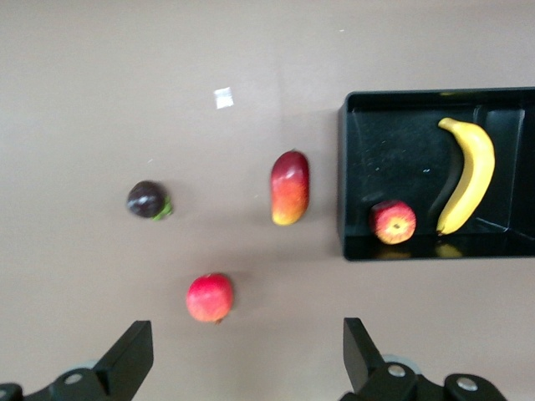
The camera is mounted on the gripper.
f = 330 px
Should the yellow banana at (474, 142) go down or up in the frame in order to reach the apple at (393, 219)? down
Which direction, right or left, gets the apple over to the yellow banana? right
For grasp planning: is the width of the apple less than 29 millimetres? no
